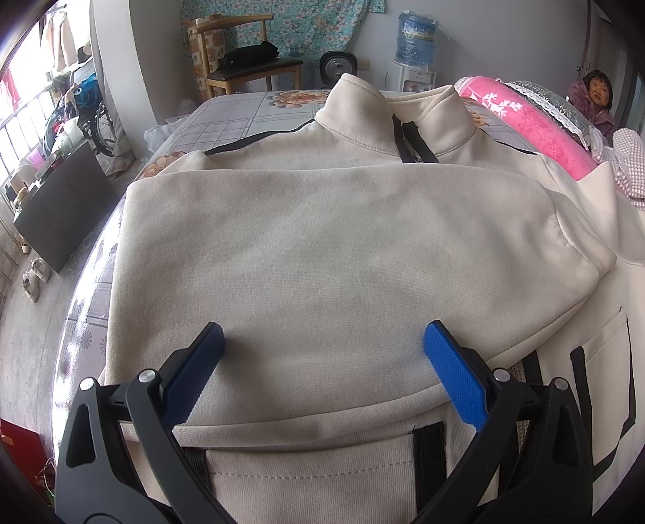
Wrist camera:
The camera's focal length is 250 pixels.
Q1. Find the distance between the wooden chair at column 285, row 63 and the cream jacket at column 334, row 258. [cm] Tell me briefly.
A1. About 117.3 centimetres, straight-line.

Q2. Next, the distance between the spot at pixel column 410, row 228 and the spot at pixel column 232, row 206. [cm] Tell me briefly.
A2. Somewhere around 11.9 centimetres.

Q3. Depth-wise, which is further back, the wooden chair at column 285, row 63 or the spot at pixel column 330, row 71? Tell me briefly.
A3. The spot at pixel column 330, row 71.

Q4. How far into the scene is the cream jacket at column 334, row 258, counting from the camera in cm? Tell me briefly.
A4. Maybe 13.8 centimetres.

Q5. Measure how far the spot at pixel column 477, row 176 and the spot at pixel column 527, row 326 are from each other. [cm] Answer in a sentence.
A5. They're about 12.4 centimetres apart.

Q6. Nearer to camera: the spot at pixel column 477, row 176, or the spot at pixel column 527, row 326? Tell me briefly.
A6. Should be the spot at pixel column 527, row 326.

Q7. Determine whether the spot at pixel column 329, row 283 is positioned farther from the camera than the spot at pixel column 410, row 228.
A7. No.

